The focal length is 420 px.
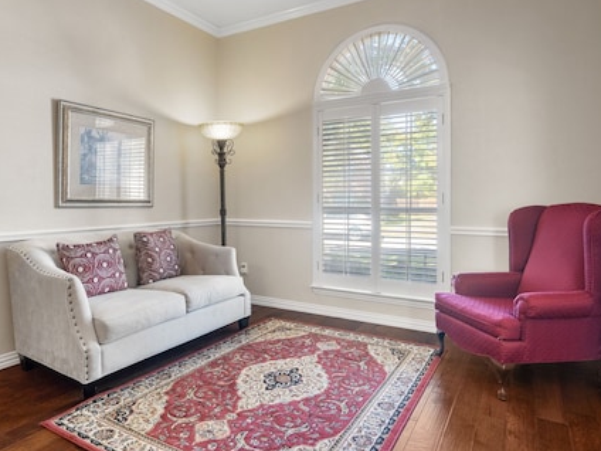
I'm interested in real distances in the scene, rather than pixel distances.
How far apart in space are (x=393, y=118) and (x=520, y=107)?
958 millimetres

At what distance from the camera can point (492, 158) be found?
3458mm

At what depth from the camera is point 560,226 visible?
3024mm

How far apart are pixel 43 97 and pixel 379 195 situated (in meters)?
2.84

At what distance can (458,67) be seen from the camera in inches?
139

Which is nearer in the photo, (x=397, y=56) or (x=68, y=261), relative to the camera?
(x=68, y=261)

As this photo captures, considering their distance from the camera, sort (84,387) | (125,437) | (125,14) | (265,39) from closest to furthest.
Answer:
(125,437) < (84,387) < (125,14) < (265,39)

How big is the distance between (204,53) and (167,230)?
2.08 m

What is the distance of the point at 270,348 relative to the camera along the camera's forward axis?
3.23m

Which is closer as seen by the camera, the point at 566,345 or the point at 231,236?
the point at 566,345

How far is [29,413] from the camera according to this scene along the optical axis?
7.20 feet

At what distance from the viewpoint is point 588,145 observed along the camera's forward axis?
10.5ft

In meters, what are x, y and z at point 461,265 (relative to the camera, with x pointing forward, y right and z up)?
(3.61, 1.28, -0.31)

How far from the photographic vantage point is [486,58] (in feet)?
11.3

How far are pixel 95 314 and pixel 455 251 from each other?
9.03 ft

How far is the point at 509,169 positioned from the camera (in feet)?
11.2

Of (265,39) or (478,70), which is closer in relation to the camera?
(478,70)

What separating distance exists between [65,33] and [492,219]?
3.60m

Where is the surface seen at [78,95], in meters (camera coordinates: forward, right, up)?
(3.11, -1.74, 1.02)

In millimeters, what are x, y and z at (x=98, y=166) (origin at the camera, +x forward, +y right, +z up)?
(3283, -1653, 481)

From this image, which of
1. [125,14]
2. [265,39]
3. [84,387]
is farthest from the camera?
[265,39]

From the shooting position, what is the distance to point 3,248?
2.68 m

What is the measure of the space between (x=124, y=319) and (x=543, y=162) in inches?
123
